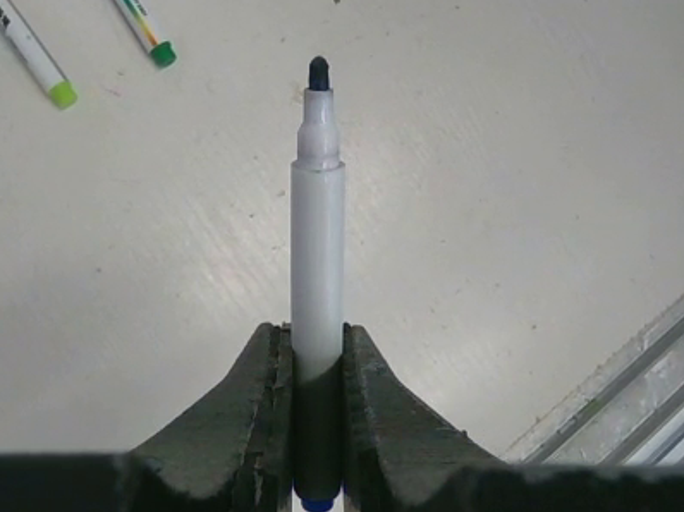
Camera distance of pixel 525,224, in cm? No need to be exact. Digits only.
35
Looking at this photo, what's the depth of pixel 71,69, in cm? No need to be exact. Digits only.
29
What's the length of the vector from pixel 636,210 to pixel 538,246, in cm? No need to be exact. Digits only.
7
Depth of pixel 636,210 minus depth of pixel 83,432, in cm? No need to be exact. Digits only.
9
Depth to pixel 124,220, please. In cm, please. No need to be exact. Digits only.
29
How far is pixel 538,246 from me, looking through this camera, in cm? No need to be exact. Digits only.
35
